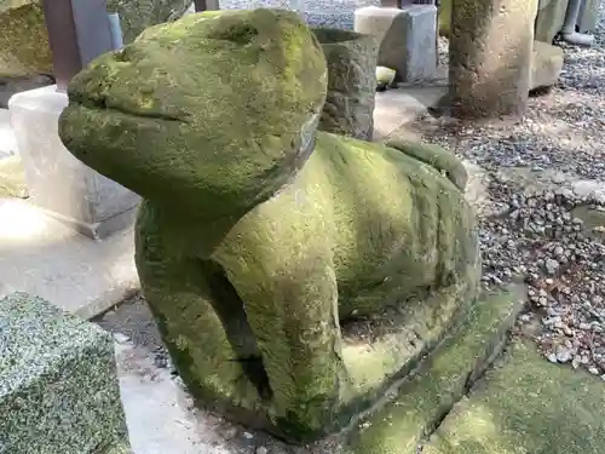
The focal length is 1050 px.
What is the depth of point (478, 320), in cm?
184.2
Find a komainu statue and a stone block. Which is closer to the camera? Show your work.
Komainu statue: at (274, 219), depth ≈ 138.8 cm
Stone block: at (64, 170), depth ≈ 234.1 cm
Comparison: 138.8 < 234.1
Closer to the camera: komainu statue
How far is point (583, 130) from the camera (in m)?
3.094
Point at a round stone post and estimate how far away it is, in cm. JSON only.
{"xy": [349, 82], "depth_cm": 266.4}
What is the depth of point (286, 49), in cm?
132.1
